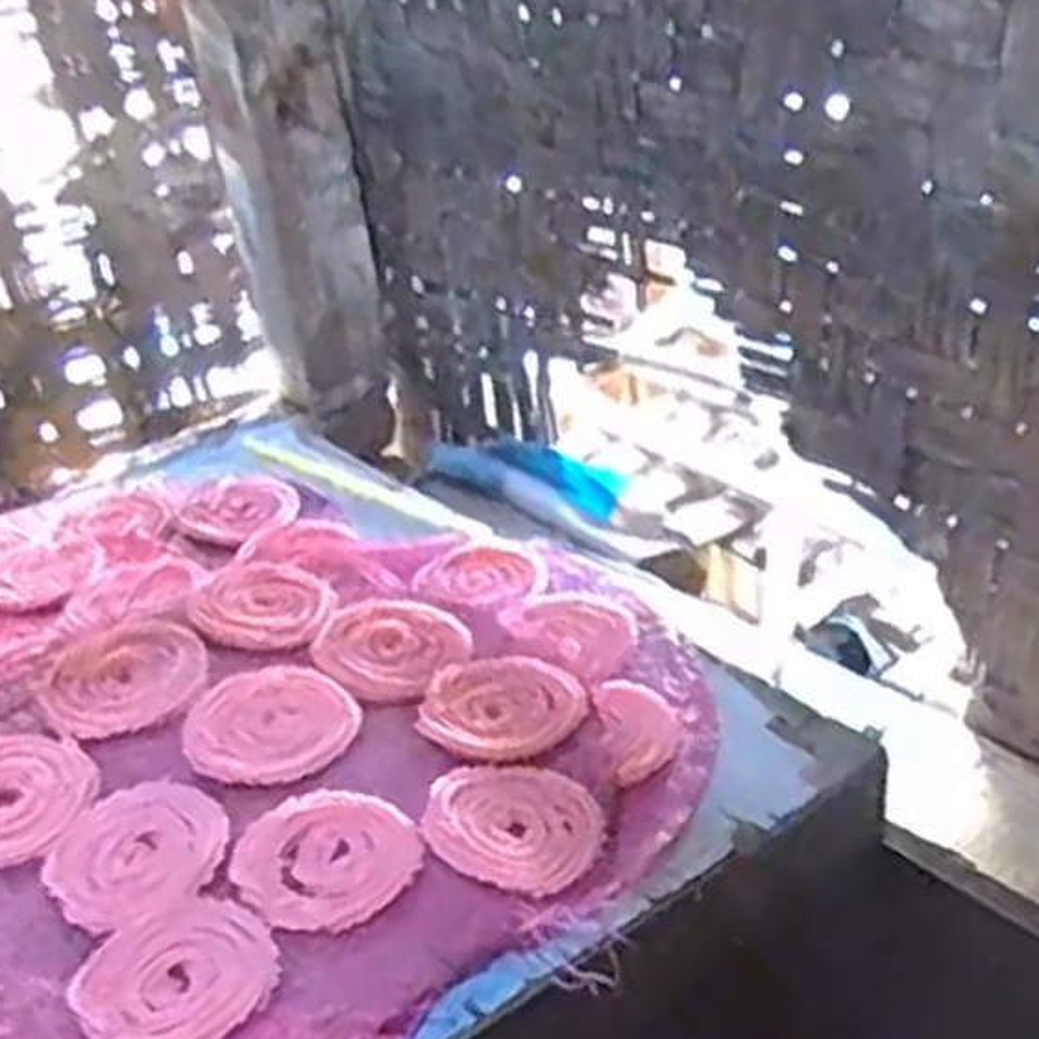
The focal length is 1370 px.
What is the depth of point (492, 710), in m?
0.710
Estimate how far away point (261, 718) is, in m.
0.695
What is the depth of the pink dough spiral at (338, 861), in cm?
62.3
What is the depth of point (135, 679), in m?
0.730
